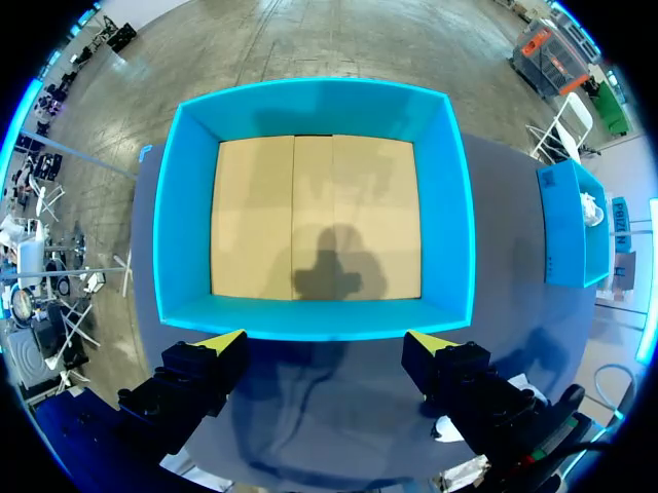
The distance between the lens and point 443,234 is 26.4 cm.
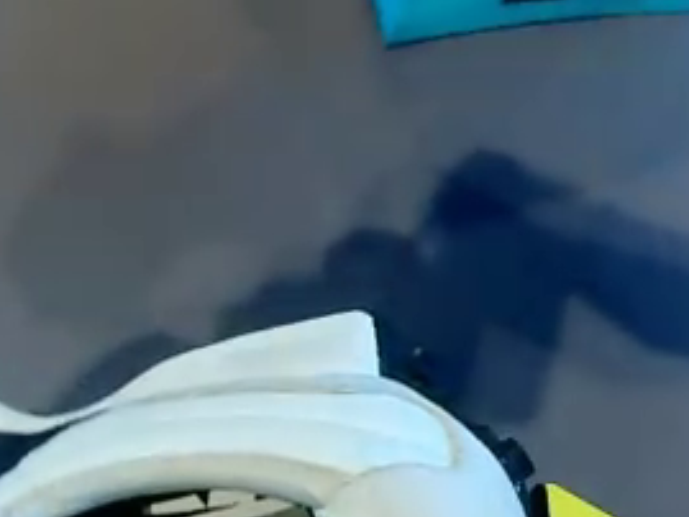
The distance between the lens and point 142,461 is 8.7 cm.
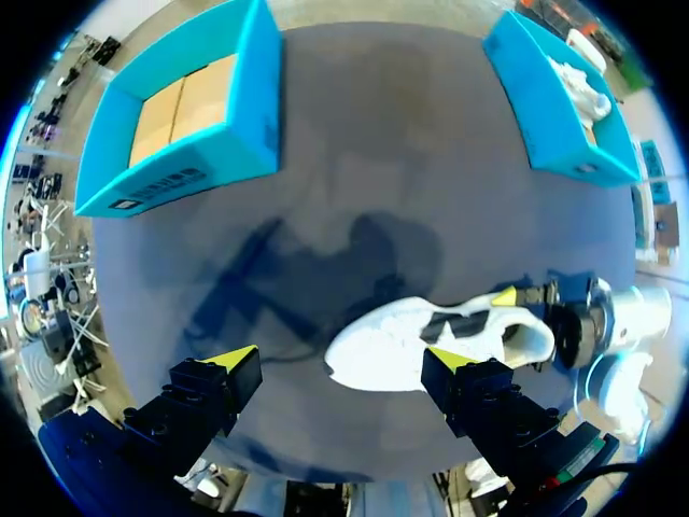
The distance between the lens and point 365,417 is 31.4 cm.
